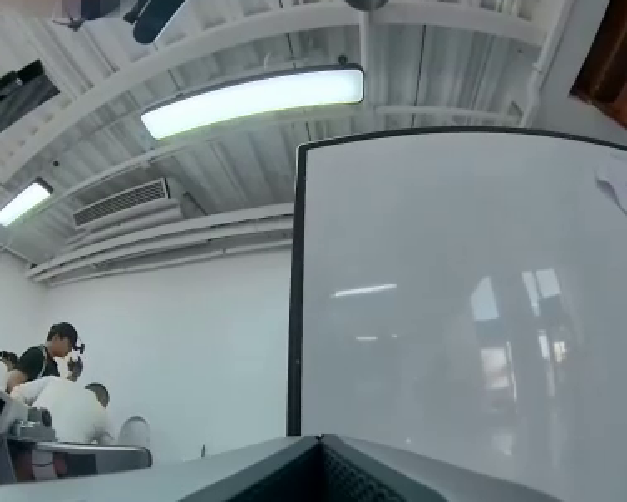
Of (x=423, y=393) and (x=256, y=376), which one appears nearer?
(x=423, y=393)

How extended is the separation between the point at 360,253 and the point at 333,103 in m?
1.17

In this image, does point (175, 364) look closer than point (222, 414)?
No

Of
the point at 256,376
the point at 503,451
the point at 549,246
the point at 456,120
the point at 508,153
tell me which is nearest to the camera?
the point at 503,451

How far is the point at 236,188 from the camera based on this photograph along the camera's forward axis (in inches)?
89.12

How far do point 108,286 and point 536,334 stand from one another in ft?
12.71

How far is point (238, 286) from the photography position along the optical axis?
7.659ft

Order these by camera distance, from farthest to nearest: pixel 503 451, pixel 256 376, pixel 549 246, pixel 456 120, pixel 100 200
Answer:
pixel 100 200 → pixel 256 376 → pixel 456 120 → pixel 549 246 → pixel 503 451

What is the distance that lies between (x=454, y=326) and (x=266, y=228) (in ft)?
6.43

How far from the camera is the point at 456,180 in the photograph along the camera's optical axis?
16.65 inches

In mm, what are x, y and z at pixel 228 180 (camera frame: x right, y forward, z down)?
(-739, 2207, -639)

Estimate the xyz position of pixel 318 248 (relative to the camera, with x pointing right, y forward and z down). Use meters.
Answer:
(0.008, 0.412, -0.004)

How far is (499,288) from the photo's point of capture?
0.31 meters

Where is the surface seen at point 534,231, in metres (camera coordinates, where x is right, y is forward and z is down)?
(0.358, 0.338, -0.051)

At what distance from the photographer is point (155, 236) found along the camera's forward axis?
90.57 inches

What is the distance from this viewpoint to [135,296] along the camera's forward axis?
2.55 m

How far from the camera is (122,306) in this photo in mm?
2525

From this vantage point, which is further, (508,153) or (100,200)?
(100,200)

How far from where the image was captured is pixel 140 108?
153.2 centimetres

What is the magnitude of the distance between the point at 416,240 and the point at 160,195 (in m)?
2.20

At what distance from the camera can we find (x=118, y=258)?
2750mm

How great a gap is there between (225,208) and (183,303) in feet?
3.43

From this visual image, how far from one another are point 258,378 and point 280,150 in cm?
181.4
